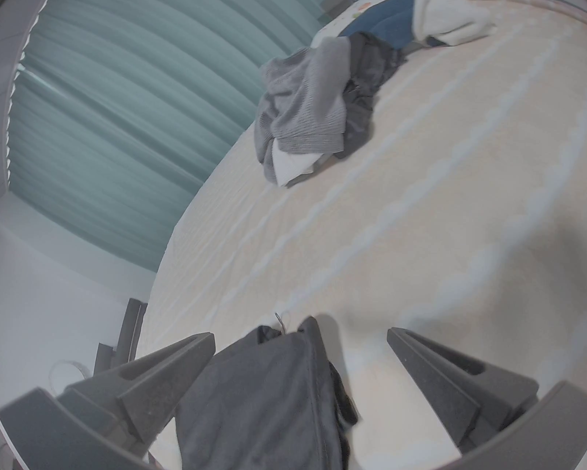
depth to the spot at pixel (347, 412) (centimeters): 9
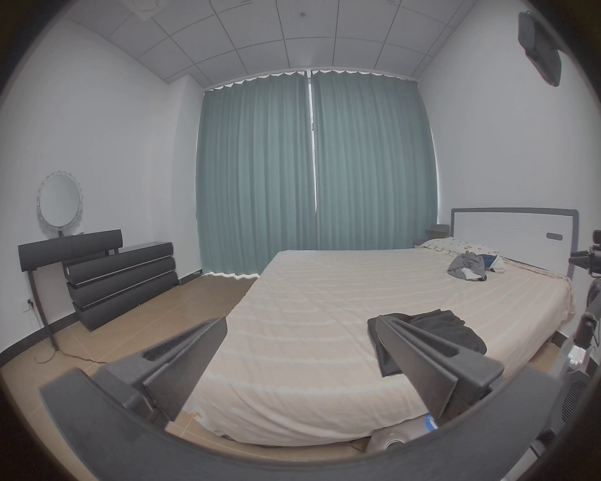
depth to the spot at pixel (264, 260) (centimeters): 205
